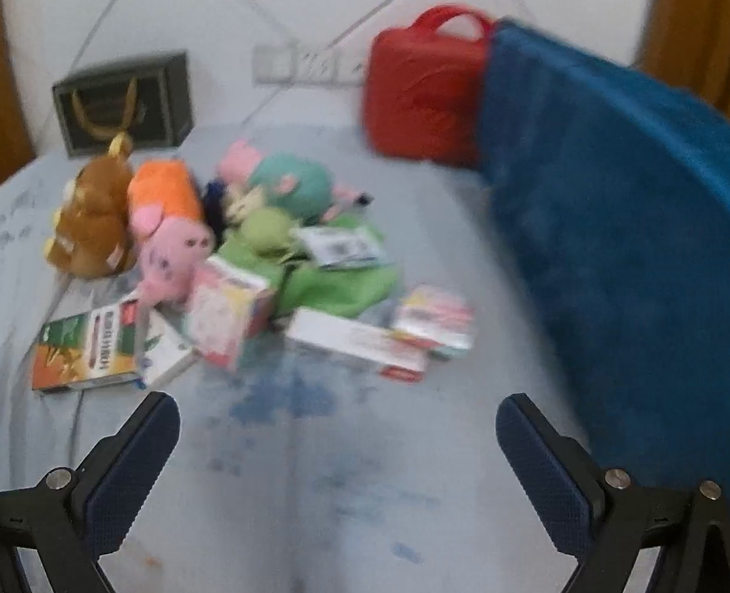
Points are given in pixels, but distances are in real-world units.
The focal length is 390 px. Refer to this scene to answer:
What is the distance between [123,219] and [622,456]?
0.565 m

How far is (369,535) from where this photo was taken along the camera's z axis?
270 mm

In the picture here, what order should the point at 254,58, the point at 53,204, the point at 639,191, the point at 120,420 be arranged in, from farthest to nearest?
the point at 254,58 > the point at 53,204 > the point at 120,420 > the point at 639,191

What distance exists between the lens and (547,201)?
1.109 ft

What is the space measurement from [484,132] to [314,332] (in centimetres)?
34.9

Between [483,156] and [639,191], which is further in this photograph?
[483,156]

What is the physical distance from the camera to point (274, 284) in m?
0.362

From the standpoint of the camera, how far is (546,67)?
294 millimetres

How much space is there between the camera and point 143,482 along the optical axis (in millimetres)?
77

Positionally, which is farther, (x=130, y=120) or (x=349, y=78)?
(x=349, y=78)

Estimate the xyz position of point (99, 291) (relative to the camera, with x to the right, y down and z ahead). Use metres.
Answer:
(-0.325, -0.004, 0.393)

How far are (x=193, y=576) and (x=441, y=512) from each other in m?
0.211

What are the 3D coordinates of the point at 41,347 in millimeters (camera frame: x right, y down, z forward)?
(-355, 61, 311)

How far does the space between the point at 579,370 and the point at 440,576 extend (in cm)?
21.7

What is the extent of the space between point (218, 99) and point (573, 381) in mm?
760

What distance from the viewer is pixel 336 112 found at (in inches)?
27.88

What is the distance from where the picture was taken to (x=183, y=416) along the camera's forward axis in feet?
1.035

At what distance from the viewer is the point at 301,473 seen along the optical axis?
0.299m

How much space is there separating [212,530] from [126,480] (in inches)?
9.68

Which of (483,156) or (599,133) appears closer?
(599,133)

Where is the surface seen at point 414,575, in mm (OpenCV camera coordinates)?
(44, 224, 249)

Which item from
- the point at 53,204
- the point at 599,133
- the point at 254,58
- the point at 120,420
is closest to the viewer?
the point at 599,133

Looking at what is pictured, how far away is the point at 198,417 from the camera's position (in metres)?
0.317
